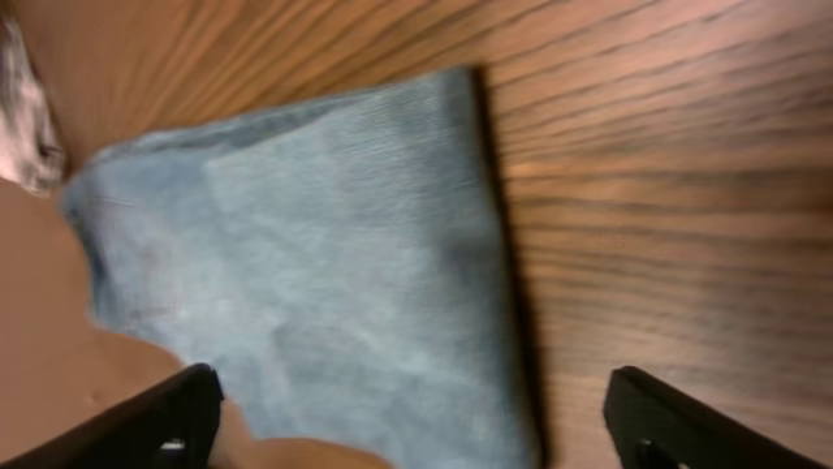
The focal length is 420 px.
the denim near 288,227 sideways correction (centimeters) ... left: 6.5
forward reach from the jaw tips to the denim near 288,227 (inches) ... 5.0
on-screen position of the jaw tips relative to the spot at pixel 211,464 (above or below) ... above
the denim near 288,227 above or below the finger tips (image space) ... above
